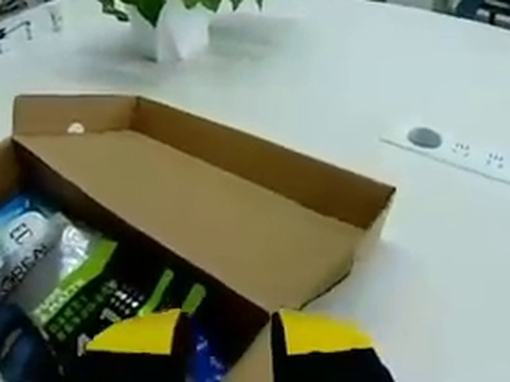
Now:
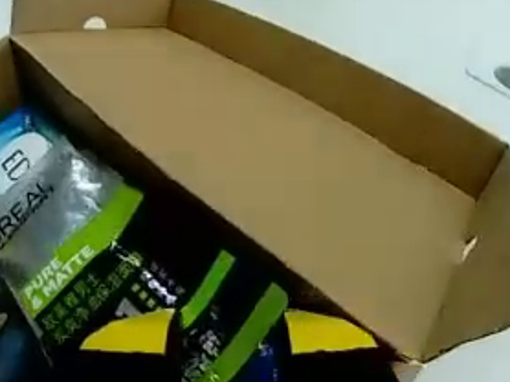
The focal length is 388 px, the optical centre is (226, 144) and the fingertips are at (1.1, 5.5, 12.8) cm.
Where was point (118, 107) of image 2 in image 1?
[98, 187]
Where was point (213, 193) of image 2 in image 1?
[168, 238]
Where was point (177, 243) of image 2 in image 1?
[139, 270]
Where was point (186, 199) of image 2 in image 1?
[149, 243]
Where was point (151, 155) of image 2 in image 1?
[124, 217]
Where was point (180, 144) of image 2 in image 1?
[141, 209]
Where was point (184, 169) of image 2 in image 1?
[147, 224]
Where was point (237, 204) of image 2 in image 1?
[186, 245]
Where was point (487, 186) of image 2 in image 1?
[374, 219]
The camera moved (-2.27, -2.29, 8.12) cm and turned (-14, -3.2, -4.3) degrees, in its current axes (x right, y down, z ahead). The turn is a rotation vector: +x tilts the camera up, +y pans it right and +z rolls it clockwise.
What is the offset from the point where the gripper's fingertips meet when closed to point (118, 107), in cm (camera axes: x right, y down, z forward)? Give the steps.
In image 1: (98, 187)
Lens distortion: too large to triangulate
Estimated depth ≈ 17.7 cm
Right of the camera ≈ -5.1 cm
Down from the camera ≈ -1.7 cm
Offset = (right, down, depth) - fingertips = (-5.1, -1.7, 17.7) - (1.1, 5.5, 12.8) = (-6.2, -7.2, 4.9) cm
Between the fingers? no
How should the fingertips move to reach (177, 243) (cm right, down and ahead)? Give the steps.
In image 1: (139, 270)
Lens distortion: small
With the camera's turn undone = (139, 270) rotated by (14, 3.2, 4.3) degrees = (160, 165)
Shift in y = 165 - 243 = -78 px
Pixels from centre = 165 - 144 = 21 px
Depth = (focal length · move down - pixels from centre · move ahead) / shift = (388 · (-2.29) - 21 · 8.12) / (-78) = (-888.52 - 170.52) / (-78) = -1059.04 / (-78) = 13.6 cm
Right of the camera ≈ -1.8 cm
Down from the camera ≈ 3.6 cm
Offset = (right, down, depth) - fingertips = (-1.8, 3.6, 13.6) - (1.1, 5.5, 12.8) = (-2.9, -1.9, 0.8) cm
Between the fingers? no
